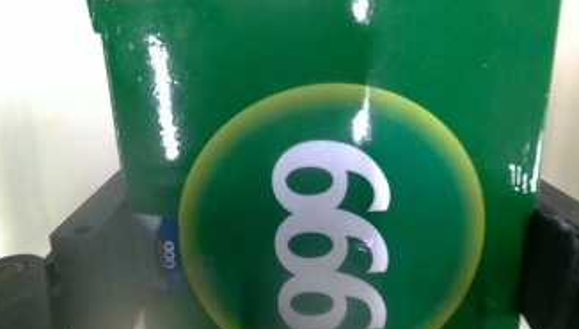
How far away from the viewer does point column 523, row 287 sit? Report lengths in mm. -> Roughly 78 millimeters
Along the viewing direction, how far away is point column 281, row 155? Report lengths in mm. -> Roughly 70 millimeters
Can you tell how far point column 521, row 104 is from the camera? Report lengths in mm. -> Roughly 68 millimeters
What distance separates point column 71, row 258 from the camera? Report lengths in mm. -> Roughly 67 millimeters
i need the depth for point column 574, row 180
Report lengths in mm. -> Roughly 240 millimeters
depth of point column 331, row 319
Report lengths in mm. -> Roughly 77 millimeters
Kindly provide the distance between point column 331, row 319 and point column 192, row 36. Report lengths in mm. -> Roughly 59 millimeters
Point column 192, row 36 is how far from the camera? Report lengths in mm. -> Roughly 65 millimeters
